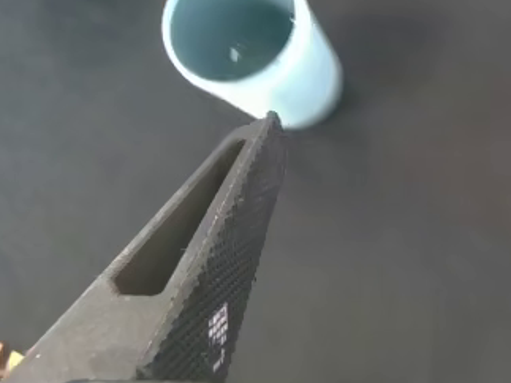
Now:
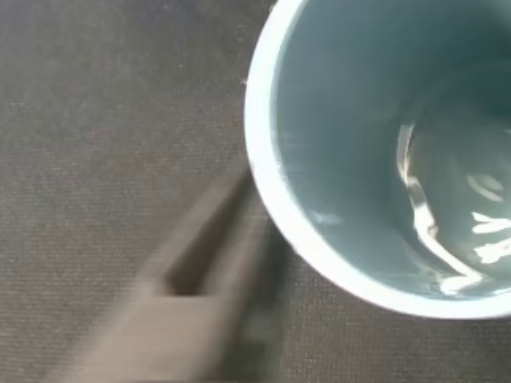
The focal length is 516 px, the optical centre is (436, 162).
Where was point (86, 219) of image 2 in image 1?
[43, 148]
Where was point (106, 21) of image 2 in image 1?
[27, 33]
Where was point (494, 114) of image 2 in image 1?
[256, 41]
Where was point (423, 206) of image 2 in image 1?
hidden
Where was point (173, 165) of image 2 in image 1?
[92, 107]
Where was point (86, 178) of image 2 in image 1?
[37, 126]
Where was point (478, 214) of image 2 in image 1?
hidden
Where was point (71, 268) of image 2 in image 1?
[40, 177]
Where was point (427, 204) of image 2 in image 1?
hidden
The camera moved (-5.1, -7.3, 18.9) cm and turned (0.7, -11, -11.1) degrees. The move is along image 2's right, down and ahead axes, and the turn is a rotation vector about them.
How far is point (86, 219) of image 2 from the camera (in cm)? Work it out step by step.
Same point in image 1: (43, 148)
Lens distortion: too large to triangulate
Depth by eye ≈ 20.8 cm
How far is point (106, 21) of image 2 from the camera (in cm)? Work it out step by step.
Same point in image 1: (27, 33)
Lens distortion: too large to triangulate
Depth by eye ≈ 22.5 cm
